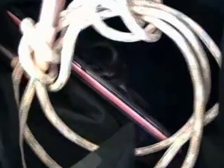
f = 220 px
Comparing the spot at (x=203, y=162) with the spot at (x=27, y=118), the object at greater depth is the spot at (x=27, y=118).
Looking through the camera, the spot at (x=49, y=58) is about 107 mm away.
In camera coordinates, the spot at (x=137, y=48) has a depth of 115 mm.
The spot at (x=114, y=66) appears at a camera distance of 118 mm.
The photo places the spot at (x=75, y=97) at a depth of 122 mm.
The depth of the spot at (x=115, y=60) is 118 mm.
